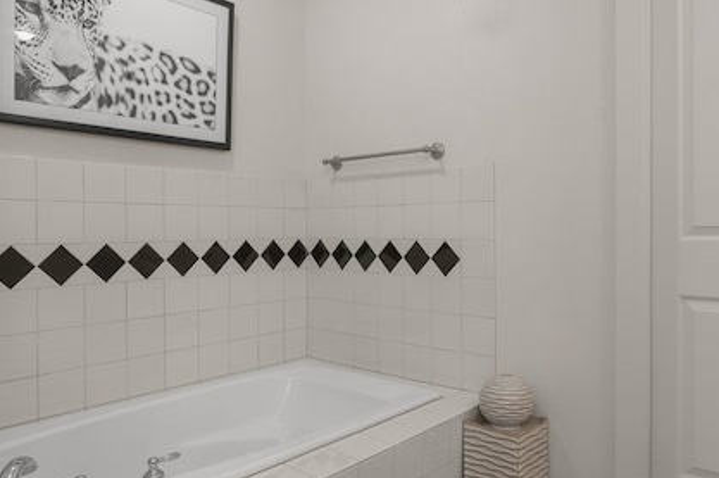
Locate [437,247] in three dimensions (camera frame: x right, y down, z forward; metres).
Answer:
(0.32, 0.03, 2.27)

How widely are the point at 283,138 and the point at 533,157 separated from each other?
4.12 feet

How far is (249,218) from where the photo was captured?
2563mm

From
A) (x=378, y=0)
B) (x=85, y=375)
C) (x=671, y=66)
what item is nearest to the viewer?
(x=671, y=66)

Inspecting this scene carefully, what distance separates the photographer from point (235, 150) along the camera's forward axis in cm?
253

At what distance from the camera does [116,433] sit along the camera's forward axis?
1.99 meters

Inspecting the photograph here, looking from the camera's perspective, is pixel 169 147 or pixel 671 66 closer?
pixel 671 66

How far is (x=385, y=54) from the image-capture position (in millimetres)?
2449

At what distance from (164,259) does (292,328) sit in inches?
28.9

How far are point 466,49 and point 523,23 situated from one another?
9.8 inches

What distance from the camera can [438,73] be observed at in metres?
2.25

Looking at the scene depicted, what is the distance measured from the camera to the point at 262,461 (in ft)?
4.96

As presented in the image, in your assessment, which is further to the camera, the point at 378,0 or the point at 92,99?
the point at 378,0

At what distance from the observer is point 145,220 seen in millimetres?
2218

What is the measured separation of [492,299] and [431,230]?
38 centimetres

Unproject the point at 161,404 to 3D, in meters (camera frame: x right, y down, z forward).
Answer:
(-0.72, 0.60, 2.12)

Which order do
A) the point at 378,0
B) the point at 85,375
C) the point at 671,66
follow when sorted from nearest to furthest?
1. the point at 671,66
2. the point at 85,375
3. the point at 378,0

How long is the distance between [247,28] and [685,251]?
6.61ft

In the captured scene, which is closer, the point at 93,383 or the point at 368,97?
the point at 93,383

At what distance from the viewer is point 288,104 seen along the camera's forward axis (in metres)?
2.75

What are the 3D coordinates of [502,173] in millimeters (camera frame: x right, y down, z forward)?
(536, -244, 2059)

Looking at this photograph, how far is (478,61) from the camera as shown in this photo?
2122 millimetres

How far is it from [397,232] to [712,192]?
1.20m
